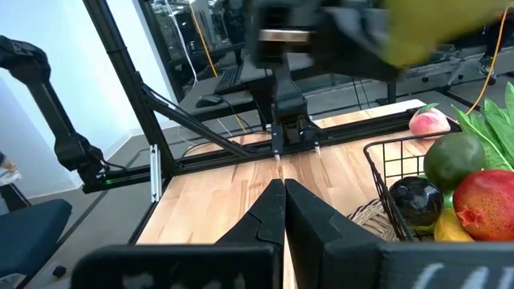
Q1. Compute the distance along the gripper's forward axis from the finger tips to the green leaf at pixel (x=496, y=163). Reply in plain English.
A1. The green leaf at pixel (x=496, y=163): 20.3 centimeters.

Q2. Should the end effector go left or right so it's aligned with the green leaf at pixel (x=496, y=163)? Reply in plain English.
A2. I'm going with right.

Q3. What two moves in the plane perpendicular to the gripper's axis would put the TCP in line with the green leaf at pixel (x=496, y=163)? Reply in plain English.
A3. Move the gripper 28.6 centimeters to the right and 8.2 centimeters down.

